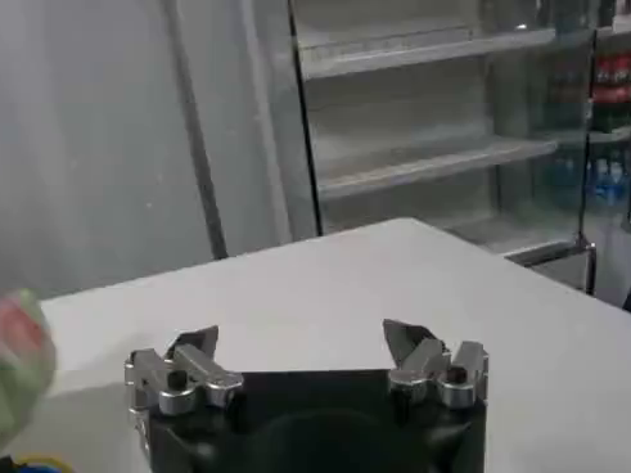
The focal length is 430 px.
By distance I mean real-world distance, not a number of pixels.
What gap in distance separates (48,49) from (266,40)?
881 millimetres

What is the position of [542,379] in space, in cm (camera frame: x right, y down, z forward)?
(17.6, 11.1, 33.5)

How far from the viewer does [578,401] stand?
31.0 centimetres

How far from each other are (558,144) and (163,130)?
150.7 centimetres

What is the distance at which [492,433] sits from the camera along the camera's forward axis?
11.45 inches

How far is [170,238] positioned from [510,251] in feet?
4.528

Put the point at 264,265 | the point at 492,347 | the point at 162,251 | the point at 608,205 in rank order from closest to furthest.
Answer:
1. the point at 492,347
2. the point at 264,265
3. the point at 608,205
4. the point at 162,251

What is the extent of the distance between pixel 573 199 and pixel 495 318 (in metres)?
1.345

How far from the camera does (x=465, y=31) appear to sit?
177.4 centimetres

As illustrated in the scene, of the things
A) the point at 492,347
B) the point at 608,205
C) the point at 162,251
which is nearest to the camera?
the point at 492,347

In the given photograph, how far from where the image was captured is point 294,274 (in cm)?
58.6

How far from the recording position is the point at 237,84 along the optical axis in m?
1.795

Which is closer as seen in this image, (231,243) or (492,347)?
(492,347)

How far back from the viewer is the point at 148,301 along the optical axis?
56.1cm

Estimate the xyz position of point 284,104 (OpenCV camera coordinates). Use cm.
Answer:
(-9.7, -40.5, 131.7)

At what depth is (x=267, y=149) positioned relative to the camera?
176.5 cm

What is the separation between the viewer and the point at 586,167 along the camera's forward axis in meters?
1.473

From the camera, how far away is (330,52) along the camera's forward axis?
1.670 meters

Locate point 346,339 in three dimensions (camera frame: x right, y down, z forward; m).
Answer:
(0.030, 0.102, 0.419)

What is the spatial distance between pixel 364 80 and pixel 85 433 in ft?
5.288

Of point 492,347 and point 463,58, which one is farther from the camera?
point 463,58

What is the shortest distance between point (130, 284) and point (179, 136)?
128.7 cm

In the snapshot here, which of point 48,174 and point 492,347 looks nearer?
point 492,347
